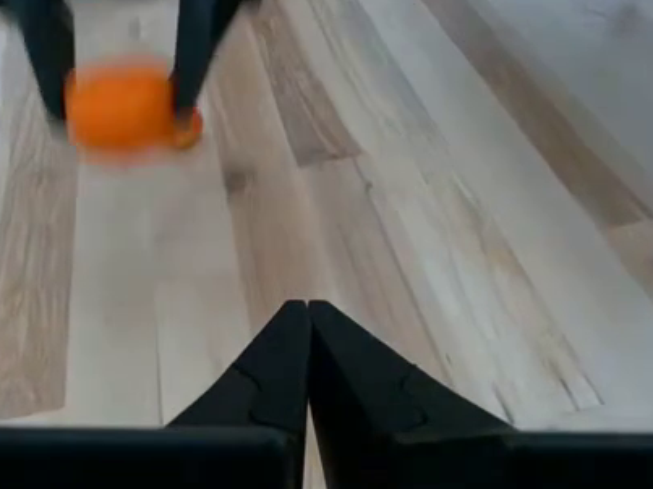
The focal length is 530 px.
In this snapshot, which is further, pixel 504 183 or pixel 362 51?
pixel 362 51

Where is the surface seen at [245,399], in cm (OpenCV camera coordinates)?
(-1.0, 1.9, 6.5)

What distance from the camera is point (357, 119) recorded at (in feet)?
1.063

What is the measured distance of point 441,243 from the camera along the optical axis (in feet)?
0.877

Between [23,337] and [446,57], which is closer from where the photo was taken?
[23,337]

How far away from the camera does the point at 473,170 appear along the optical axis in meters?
0.296

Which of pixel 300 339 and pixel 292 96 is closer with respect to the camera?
pixel 300 339

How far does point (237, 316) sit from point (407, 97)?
0.180m

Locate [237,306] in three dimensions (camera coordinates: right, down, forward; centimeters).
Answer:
(-4.3, 2.9, 24.6)

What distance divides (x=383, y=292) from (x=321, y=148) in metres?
0.103

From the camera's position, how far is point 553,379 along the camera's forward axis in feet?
0.740

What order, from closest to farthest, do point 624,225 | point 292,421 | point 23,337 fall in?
point 292,421 → point 23,337 → point 624,225

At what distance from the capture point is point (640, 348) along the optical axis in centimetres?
23.4

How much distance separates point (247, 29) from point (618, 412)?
1.089 ft

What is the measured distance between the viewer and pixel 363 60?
361 mm

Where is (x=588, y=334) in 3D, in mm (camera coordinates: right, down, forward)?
(109, 38, 238)

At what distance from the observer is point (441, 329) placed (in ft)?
0.785

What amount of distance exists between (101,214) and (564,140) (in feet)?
0.859

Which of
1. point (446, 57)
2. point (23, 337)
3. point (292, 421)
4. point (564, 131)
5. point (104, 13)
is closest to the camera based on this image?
point (292, 421)

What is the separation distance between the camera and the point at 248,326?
0.789 feet

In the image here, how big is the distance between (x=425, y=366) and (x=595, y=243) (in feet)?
0.350

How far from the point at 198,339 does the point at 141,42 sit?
0.261 meters

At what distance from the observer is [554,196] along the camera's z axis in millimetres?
284
